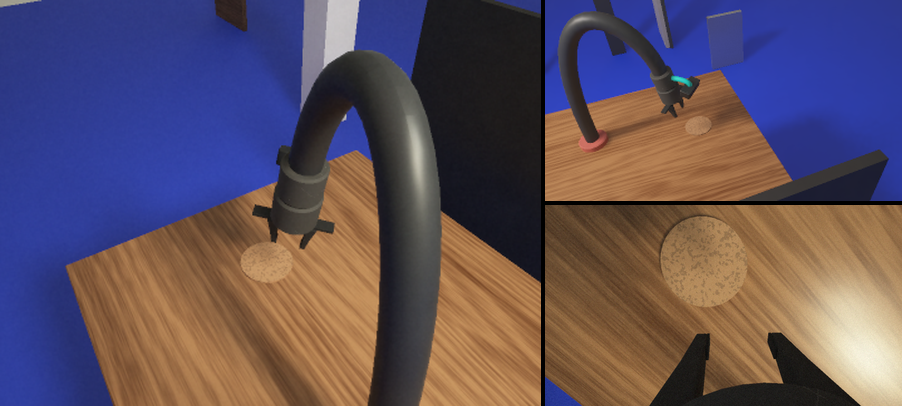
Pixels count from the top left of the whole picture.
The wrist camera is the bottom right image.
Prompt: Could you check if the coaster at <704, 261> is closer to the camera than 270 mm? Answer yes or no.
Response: Yes

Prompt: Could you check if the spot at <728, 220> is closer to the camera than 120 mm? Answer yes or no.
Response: No

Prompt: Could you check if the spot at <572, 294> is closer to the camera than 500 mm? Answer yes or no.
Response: Yes

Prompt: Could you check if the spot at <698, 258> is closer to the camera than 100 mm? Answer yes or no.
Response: No

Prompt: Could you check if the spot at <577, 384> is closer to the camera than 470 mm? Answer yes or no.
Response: Yes

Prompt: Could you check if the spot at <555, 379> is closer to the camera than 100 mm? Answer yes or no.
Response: No

